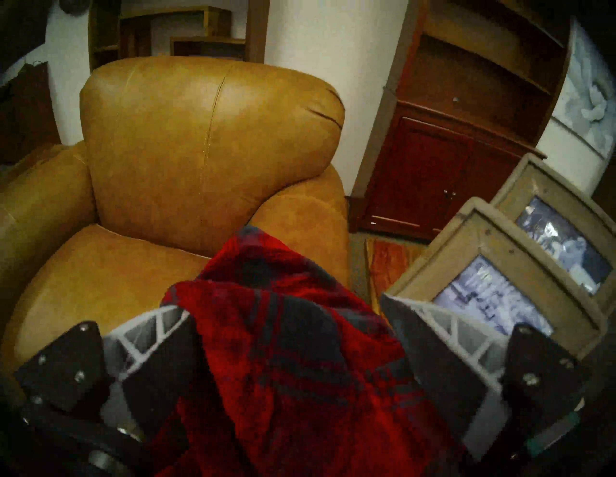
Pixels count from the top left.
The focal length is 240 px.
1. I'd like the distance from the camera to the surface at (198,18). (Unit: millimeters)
Its depth is about 1113 mm.
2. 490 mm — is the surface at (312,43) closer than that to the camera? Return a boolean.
False
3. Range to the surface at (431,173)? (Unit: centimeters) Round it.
Estimated at 119 cm.
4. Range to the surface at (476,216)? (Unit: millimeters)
342 mm, roughly.
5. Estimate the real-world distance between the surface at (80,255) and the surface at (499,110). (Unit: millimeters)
That's roughly 2105 mm.
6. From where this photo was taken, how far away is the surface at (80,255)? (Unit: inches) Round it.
Maybe 20 in.
